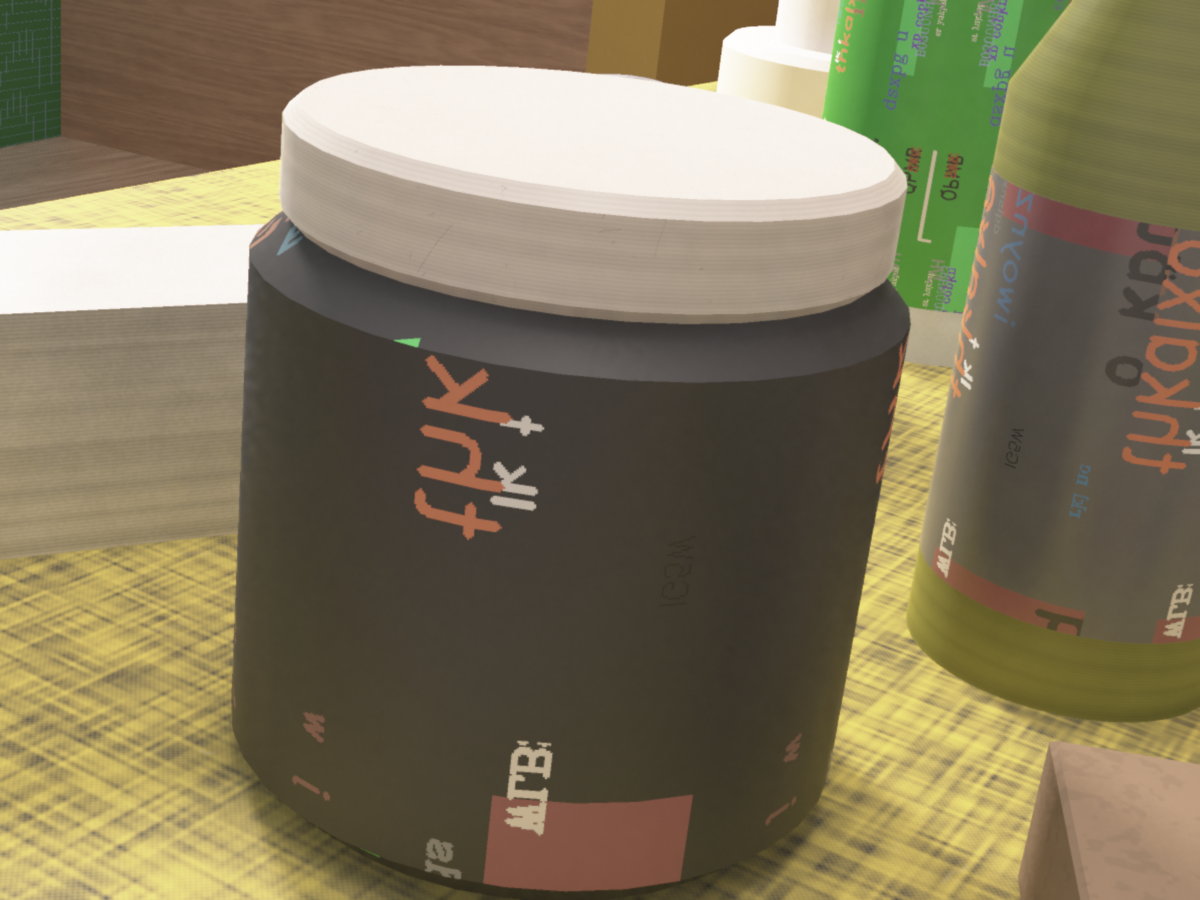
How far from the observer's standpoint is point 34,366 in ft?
0.98

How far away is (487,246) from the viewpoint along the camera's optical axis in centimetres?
20.1

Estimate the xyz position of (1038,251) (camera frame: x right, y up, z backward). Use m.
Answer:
(0.069, 0.031, -0.280)

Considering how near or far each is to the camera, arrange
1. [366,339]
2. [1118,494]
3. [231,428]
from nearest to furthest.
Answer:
1. [366,339]
2. [1118,494]
3. [231,428]

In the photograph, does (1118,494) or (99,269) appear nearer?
(1118,494)

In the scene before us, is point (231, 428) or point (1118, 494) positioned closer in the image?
point (1118, 494)

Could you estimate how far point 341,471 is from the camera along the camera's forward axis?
21.5 cm

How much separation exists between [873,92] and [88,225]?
225 mm

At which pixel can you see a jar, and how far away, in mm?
(559, 471), 205 mm

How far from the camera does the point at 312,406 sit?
21.6 centimetres

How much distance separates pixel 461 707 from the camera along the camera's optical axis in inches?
8.55

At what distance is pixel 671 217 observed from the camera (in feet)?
0.65

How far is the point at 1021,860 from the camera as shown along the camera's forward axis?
255mm

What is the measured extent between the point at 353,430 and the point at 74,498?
0.383 ft

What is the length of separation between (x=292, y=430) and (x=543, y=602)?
39 millimetres

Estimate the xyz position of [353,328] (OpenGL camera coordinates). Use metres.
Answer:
(-0.029, 0.014, -0.208)

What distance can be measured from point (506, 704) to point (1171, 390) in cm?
12.3

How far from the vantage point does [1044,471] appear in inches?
11.27
